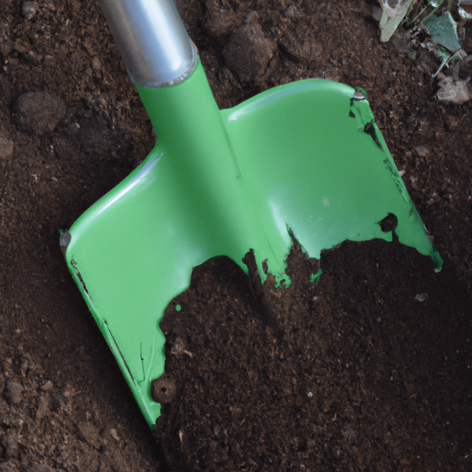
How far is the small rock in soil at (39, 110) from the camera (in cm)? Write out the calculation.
Edge pixels: (13, 111), (65, 111)
True size ≈ 3.1 cm
Size in pixels = 65 - 13 = 52 px
Focal length ≈ 1740 px
Depth = focal length · true size / size in pixels = 1740 · 3.1 / 52 = 103.7 cm
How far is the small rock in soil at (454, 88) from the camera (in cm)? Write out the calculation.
Edge pixels: (436, 93), (471, 93)
True size ≈ 2.2 cm
Size in pixels = 471 - 436 = 35 px
Depth = focal length · true size / size in pixels = 1740 · 2.2 / 35 = 109.4 cm
